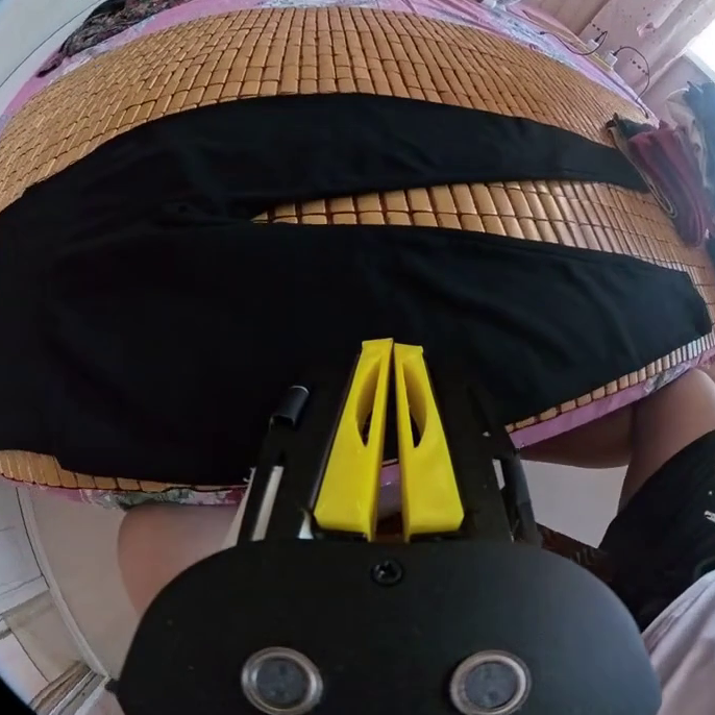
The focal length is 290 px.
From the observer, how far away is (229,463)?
180 mm

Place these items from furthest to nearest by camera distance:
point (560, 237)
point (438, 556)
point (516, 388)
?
1. point (560, 237)
2. point (516, 388)
3. point (438, 556)

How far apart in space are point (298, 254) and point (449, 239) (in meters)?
0.124

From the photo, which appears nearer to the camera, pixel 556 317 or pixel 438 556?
pixel 438 556

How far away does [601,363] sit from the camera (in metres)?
0.221

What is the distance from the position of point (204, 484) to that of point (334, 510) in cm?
16.1

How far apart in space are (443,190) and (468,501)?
0.896ft

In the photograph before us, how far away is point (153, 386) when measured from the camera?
0.580 feet

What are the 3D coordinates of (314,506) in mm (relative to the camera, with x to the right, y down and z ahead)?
(-11, 36, 66)

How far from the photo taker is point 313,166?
227 mm

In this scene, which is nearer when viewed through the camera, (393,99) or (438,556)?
(438,556)

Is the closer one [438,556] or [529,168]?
[438,556]

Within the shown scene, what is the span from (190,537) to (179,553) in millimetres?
16

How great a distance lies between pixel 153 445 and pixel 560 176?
0.502 m

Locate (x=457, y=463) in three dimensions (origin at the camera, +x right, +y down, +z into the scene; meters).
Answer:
(0.026, 0.028, 0.072)

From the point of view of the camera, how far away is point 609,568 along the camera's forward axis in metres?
0.213

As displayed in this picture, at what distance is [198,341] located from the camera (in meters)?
0.185

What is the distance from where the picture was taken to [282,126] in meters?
0.235

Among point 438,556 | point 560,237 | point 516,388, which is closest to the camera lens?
point 438,556

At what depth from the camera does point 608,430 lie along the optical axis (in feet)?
1.208

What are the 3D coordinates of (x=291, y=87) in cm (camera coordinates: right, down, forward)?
(-9.4, -32.5, 26.1)

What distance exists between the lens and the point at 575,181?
0.915 feet

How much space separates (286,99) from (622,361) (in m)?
0.470
